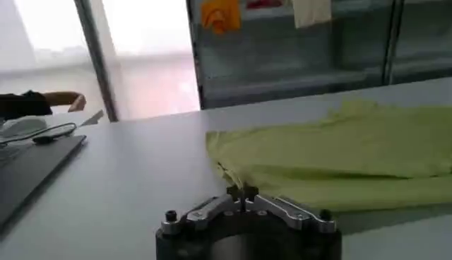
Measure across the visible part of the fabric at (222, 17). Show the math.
Actual size ~ 17.8 cm
Edges: (201, 17), (239, 17)
Size in the image = 239 - 201 = 38 px
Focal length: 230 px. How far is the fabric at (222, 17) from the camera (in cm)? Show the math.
Depth = focal length * actual size / size in the image = 230 * 17.8 / 38 = 107.7 cm
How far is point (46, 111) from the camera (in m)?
1.489
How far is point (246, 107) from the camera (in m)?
0.664
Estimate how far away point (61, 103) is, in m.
1.562
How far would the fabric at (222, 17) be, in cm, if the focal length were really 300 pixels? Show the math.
Depth = focal length * actual size / size in the image = 300 * 17.8 / 38 = 140.5 cm
